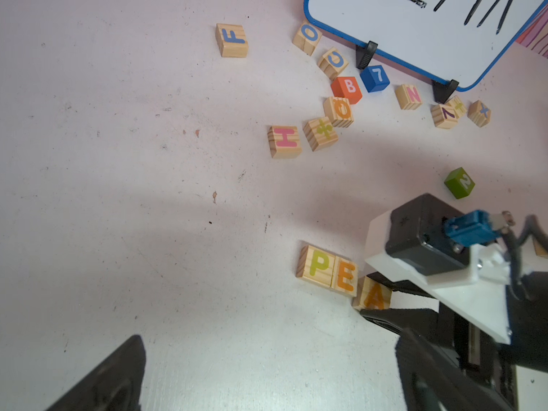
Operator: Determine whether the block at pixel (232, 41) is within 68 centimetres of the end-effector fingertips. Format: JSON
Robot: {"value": true}
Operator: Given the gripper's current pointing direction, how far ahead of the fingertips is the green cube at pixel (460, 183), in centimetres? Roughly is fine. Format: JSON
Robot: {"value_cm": 24}
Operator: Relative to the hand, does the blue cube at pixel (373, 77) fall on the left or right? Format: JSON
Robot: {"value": "right"}
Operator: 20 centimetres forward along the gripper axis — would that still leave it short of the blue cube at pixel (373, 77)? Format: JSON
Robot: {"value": true}
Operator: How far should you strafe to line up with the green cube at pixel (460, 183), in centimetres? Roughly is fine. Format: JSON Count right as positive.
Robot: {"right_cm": 27}
